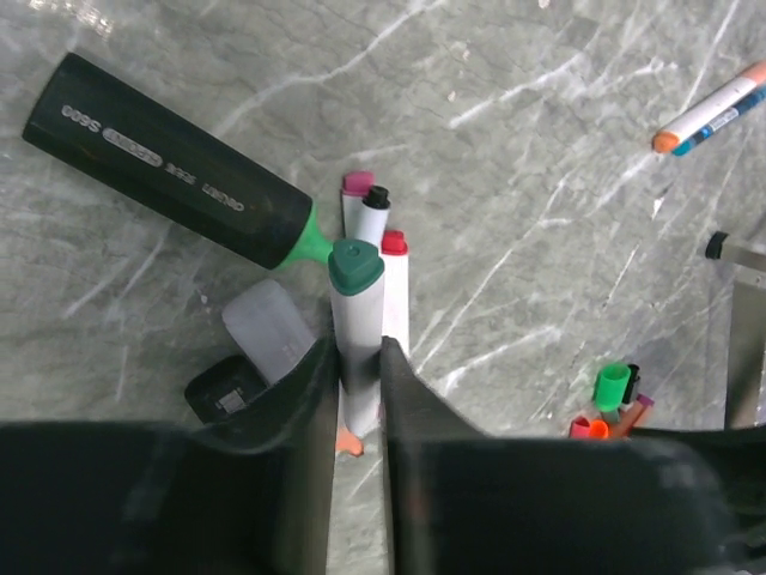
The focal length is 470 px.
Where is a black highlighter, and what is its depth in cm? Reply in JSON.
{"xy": [168, 162], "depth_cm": 12.2}
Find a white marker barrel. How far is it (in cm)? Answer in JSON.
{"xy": [356, 318], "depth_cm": 11.7}
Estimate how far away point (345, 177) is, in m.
0.17
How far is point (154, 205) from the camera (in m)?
0.13
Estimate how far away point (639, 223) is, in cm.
30.4
